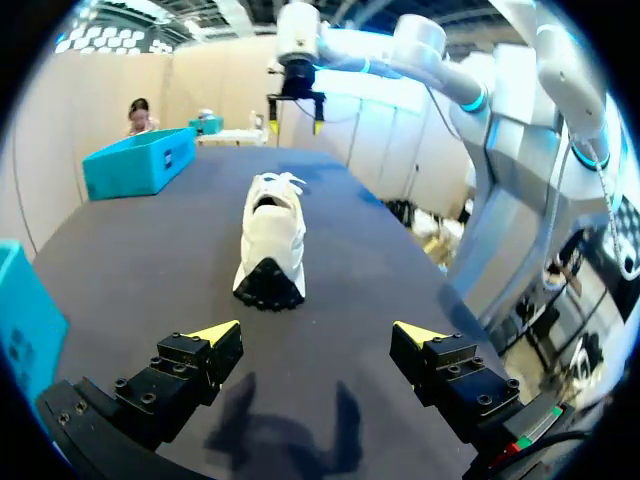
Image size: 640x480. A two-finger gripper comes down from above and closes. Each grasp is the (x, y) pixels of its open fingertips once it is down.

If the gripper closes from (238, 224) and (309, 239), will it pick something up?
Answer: Yes

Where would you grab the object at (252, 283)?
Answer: [[236, 233], [308, 232]]

